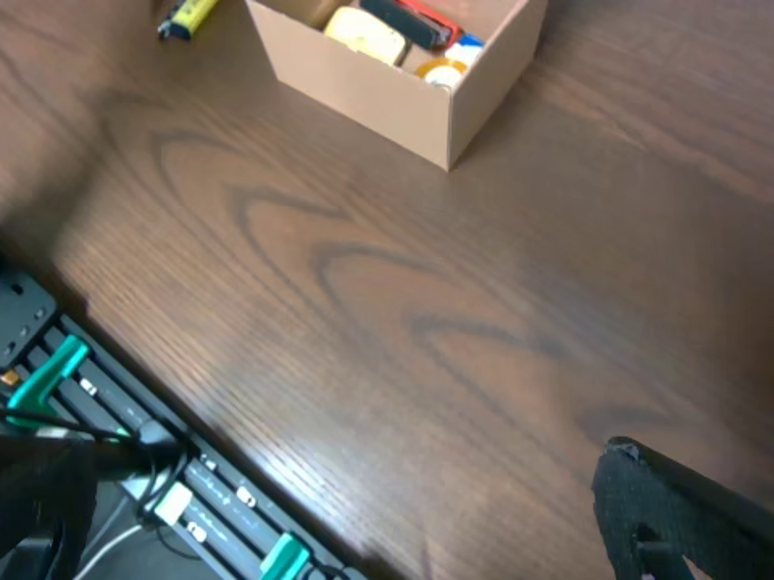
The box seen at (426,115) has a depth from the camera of 396 millimeters.
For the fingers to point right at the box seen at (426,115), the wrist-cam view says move up.
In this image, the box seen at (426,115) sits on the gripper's right.
